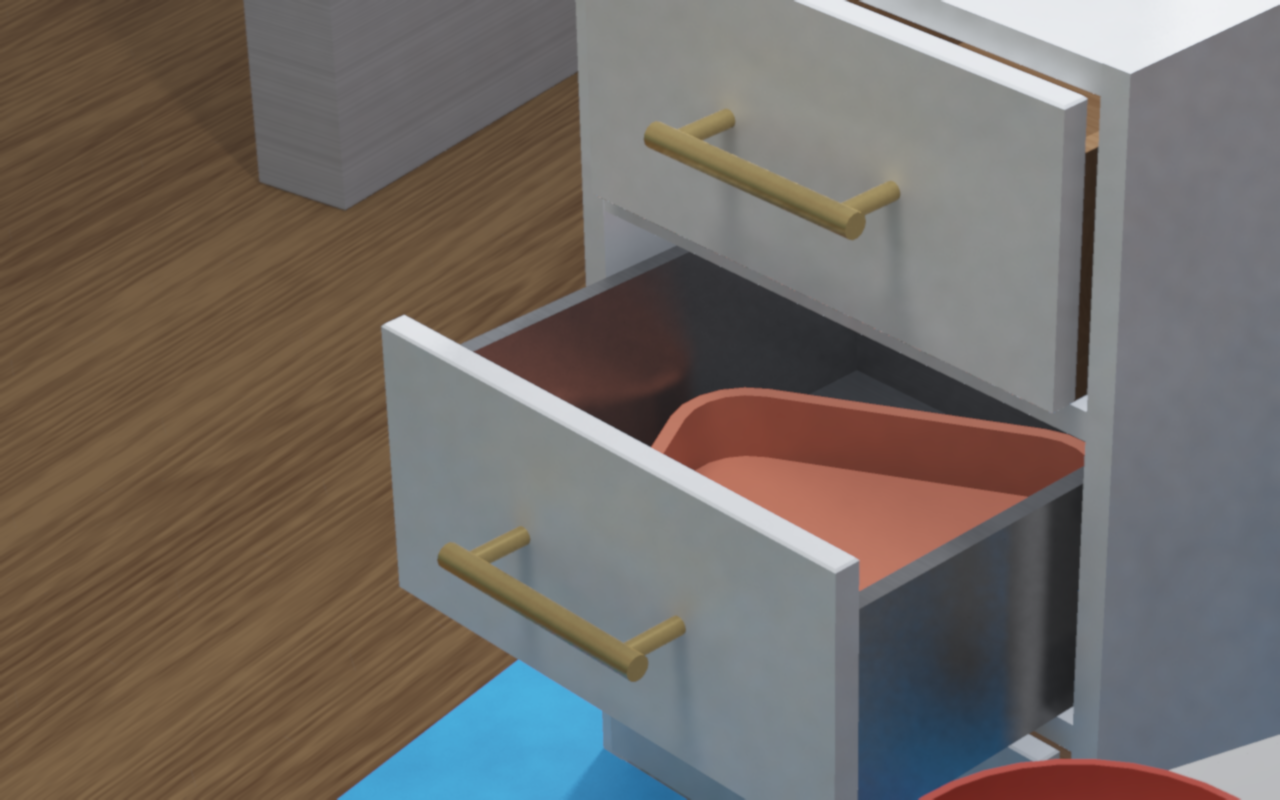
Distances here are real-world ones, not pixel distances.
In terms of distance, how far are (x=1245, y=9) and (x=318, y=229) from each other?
2.27m

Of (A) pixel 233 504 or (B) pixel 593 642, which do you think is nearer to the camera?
(B) pixel 593 642

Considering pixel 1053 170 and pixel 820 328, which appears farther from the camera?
pixel 820 328

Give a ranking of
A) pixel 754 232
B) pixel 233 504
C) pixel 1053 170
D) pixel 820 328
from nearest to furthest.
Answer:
1. pixel 1053 170
2. pixel 754 232
3. pixel 820 328
4. pixel 233 504

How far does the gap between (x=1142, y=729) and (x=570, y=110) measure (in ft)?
7.73

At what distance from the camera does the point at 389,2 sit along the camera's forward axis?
11.368 feet

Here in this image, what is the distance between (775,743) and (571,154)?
91.49 inches

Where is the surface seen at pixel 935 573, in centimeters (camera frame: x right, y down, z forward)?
(10.7, 6.3, 129.3)

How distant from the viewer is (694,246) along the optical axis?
1.45 metres

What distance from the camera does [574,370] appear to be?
148.2cm

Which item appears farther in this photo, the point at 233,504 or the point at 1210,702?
the point at 233,504

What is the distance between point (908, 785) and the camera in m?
1.33

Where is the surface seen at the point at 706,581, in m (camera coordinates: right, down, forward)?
(0.024, 0.066, 1.307)

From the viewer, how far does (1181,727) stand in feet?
4.62

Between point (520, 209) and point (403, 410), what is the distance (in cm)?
209.1

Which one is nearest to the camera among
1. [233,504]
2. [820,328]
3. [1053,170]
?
[1053,170]

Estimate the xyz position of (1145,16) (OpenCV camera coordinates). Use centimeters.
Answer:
(18.0, -13.6, 126.9)

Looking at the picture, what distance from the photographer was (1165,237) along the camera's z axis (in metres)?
1.28

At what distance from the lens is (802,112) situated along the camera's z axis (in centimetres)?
134.7

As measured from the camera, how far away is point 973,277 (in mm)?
1309

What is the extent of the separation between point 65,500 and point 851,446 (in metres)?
1.64

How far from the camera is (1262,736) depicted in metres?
1.46

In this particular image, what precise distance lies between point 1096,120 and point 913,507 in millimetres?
181
